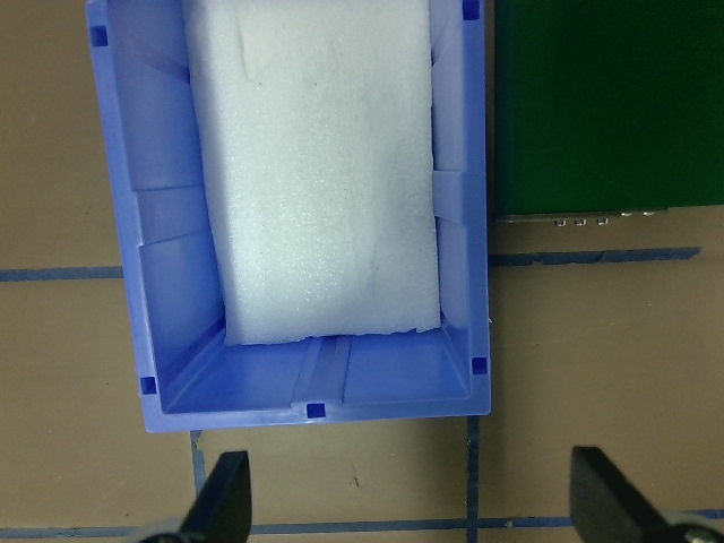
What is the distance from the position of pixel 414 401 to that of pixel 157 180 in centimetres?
20.9

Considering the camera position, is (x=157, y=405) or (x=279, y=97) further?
(x=279, y=97)

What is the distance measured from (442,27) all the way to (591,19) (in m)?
0.094

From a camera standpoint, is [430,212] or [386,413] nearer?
[386,413]

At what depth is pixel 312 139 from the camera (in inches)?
15.14

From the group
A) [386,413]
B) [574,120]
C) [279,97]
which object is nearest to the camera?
[386,413]

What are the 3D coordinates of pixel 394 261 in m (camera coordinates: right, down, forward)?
(0.017, -0.008, 0.401)

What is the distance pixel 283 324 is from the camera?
411mm

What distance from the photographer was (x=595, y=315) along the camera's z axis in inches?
17.32

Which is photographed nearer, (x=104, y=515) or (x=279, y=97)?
(x=279, y=97)

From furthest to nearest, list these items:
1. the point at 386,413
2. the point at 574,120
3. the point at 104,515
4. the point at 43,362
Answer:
the point at 104,515 > the point at 43,362 > the point at 574,120 > the point at 386,413

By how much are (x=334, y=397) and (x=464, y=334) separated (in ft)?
0.287

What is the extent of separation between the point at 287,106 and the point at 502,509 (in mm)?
392

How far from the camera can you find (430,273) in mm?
401

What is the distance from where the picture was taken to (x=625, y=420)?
0.461 meters

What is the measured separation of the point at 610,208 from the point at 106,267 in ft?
1.276

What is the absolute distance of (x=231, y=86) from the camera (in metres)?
0.376

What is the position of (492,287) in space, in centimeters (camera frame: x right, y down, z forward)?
(10.0, 1.3, 43.5)

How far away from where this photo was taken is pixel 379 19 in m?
0.367

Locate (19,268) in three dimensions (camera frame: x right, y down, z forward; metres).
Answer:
(-0.291, -0.003, 0.434)

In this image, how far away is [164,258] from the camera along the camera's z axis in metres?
0.332

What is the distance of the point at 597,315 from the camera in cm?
44.0

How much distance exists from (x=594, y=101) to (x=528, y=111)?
0.042 metres
